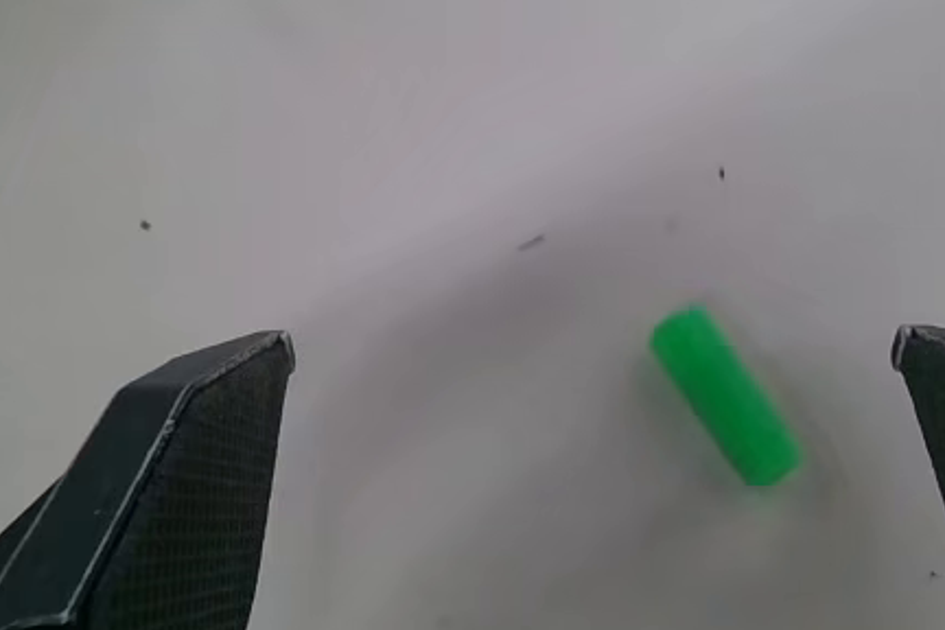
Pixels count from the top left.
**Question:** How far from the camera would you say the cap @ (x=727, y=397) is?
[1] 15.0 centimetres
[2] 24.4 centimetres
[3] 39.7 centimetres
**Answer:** [1]

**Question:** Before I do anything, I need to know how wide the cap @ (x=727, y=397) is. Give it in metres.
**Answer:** 0.012 metres

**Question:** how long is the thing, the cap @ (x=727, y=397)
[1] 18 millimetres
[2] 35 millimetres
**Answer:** [2]

